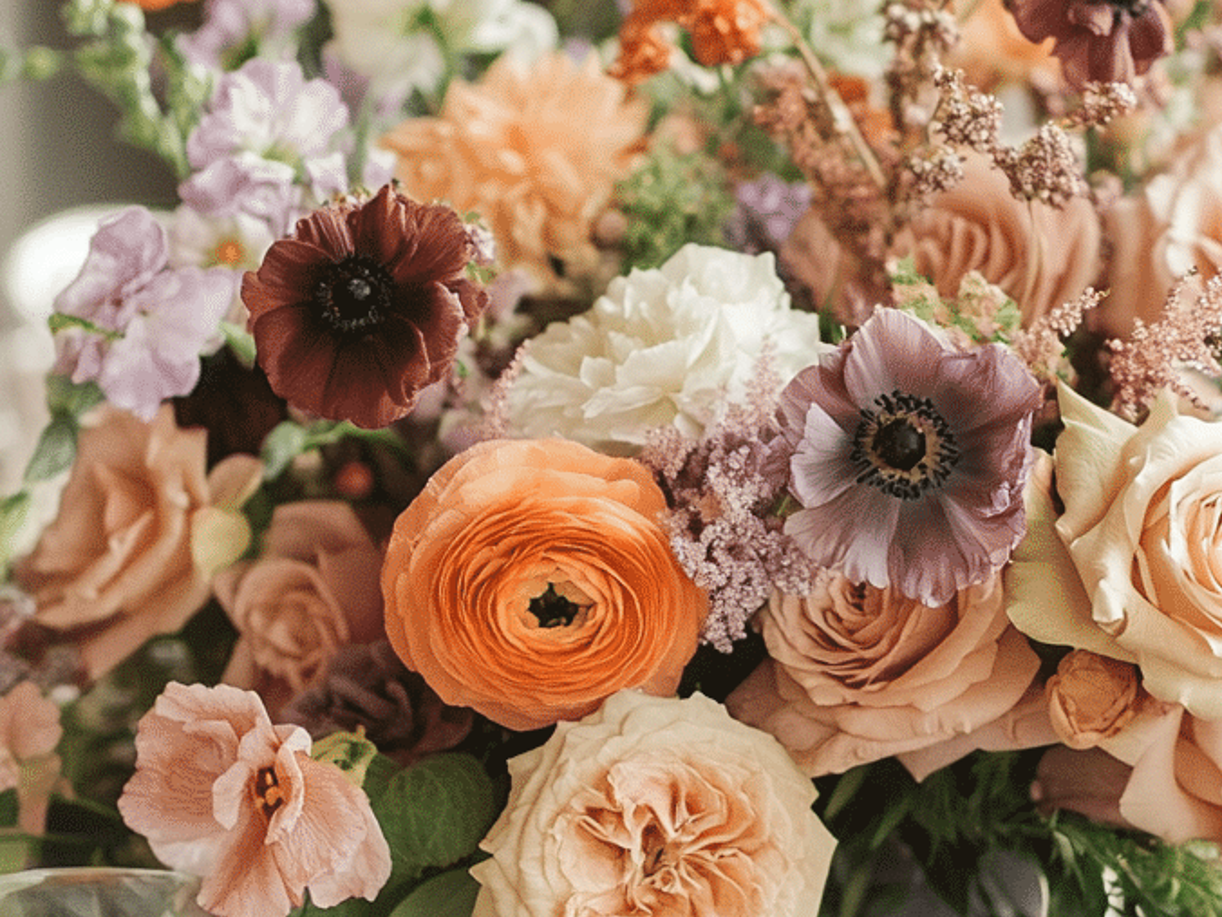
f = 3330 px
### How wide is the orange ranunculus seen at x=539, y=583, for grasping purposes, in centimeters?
Around 7.8 cm.

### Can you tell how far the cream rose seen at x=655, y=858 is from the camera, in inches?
Around 32.2 in.

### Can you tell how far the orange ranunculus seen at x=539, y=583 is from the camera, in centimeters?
Around 80.0 cm.

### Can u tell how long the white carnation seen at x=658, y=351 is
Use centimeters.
Around 7.7 cm.

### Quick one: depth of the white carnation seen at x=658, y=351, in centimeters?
Around 82.7 cm.

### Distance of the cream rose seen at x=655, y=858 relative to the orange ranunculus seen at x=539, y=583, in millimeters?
Around 75 mm.

